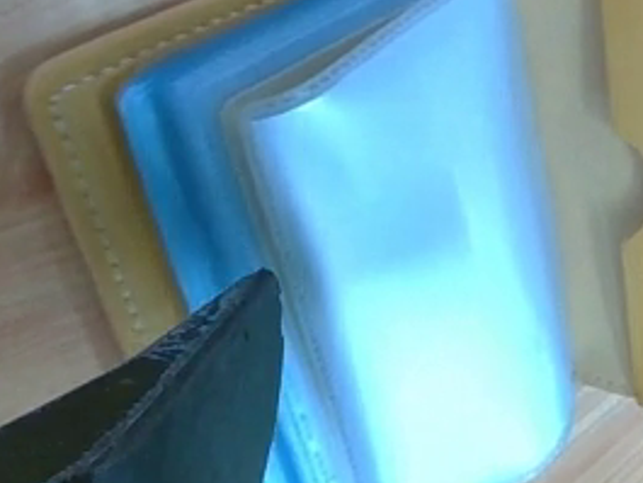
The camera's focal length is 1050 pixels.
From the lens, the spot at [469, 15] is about 16.0 centimeters away.
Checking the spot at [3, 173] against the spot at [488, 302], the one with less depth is the spot at [3, 173].
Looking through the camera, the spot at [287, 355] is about 16.5 centimeters away.
